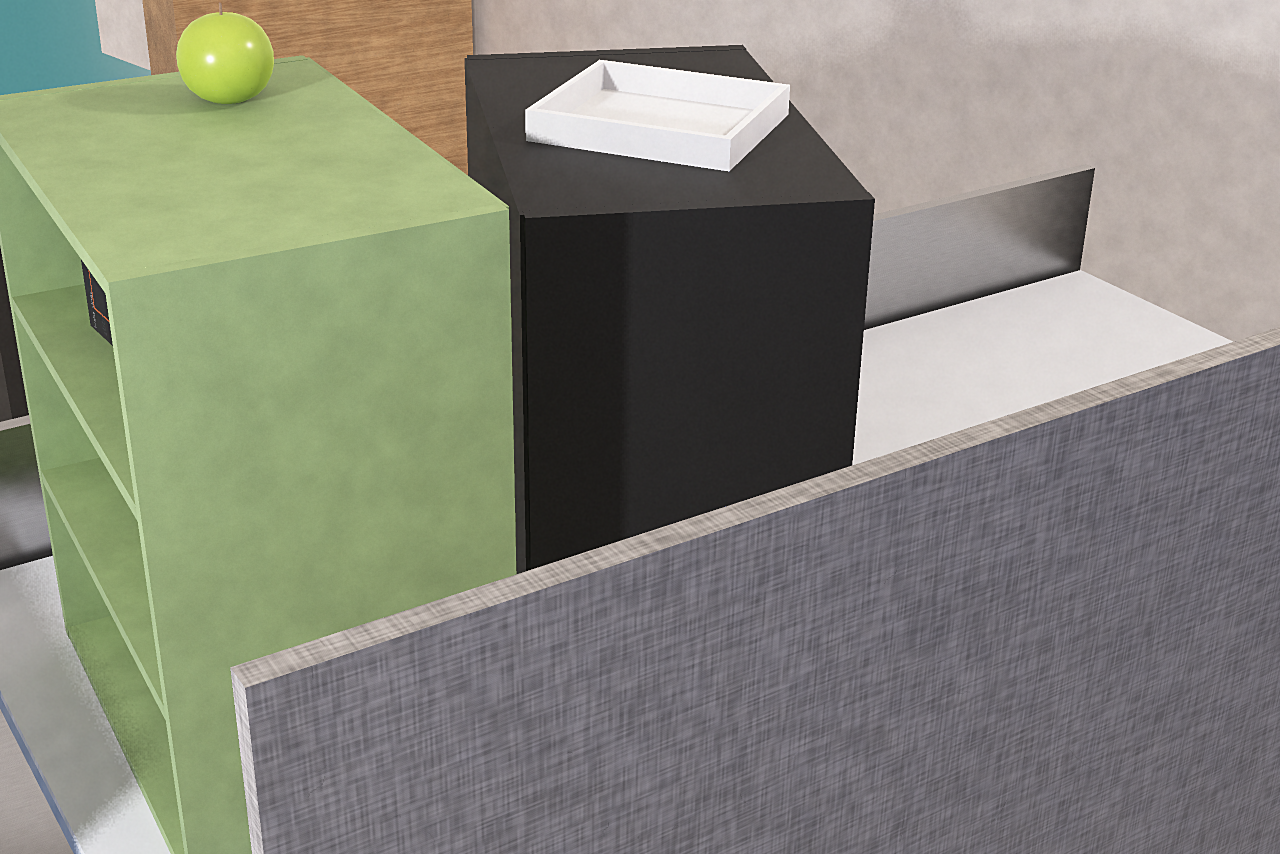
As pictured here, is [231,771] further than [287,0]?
No

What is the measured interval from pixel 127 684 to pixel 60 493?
20.0 centimetres

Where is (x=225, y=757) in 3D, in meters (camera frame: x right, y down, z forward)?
(-0.335, 0.267, 1.407)

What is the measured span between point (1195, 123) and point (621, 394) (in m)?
2.314

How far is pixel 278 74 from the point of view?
1614mm

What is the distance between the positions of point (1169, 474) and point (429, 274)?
1.833 feet

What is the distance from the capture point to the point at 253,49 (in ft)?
4.912

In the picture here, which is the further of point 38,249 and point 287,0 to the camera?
point 287,0

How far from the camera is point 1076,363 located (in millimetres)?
2404

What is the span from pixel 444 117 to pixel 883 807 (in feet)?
12.842

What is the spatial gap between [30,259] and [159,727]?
45.4 centimetres

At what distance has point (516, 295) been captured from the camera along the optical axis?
1519 millimetres

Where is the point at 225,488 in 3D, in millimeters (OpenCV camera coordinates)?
(-310, 46, 1301)

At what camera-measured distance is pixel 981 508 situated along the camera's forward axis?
112.7cm

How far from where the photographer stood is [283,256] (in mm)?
1244

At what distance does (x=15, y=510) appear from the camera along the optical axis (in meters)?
1.899

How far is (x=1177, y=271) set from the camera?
361.4 cm

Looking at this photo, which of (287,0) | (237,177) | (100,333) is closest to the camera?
(237,177)

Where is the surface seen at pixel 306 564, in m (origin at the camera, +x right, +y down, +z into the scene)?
(-0.262, 0.108, 1.366)

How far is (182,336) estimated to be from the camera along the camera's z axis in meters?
1.231

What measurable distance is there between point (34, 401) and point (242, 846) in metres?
0.497

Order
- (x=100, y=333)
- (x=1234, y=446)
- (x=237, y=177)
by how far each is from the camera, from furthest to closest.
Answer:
(x=100, y=333)
(x=237, y=177)
(x=1234, y=446)
